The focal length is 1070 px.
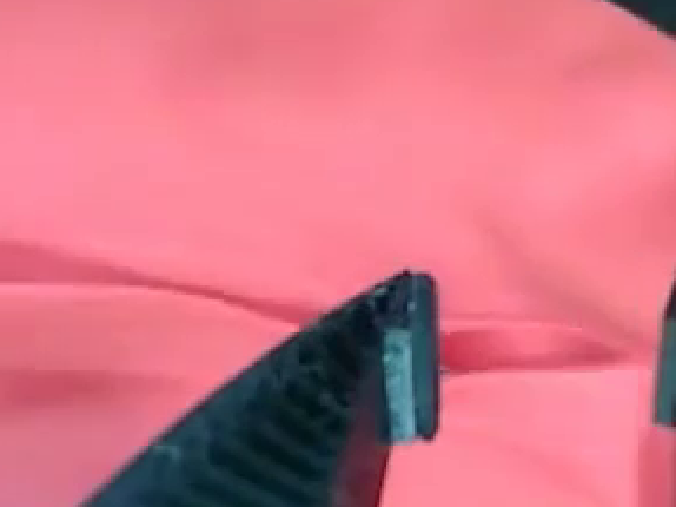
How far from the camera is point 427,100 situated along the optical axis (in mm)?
157

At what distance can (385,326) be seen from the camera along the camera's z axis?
0.403 feet

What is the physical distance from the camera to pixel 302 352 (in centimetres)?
11.8

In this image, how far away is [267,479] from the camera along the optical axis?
0.099 m

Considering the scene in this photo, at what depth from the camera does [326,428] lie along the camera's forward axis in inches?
4.16
